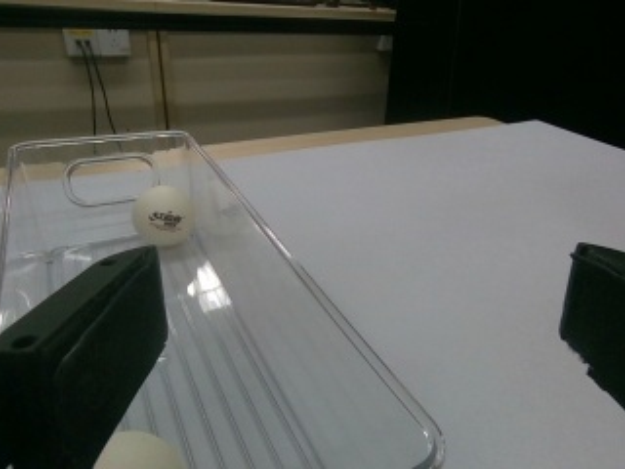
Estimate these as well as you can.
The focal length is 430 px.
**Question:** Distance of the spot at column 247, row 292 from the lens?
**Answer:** 26.2 centimetres.

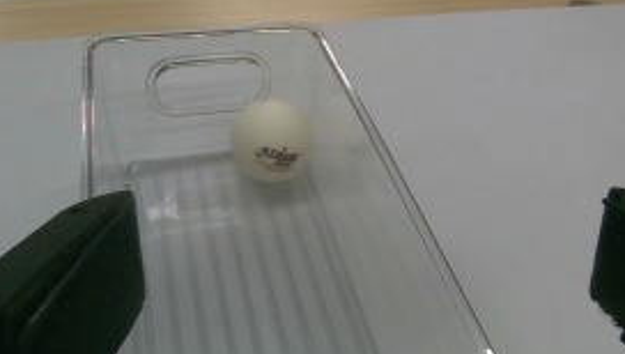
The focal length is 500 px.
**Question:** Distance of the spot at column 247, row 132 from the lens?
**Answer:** 23.2 centimetres.

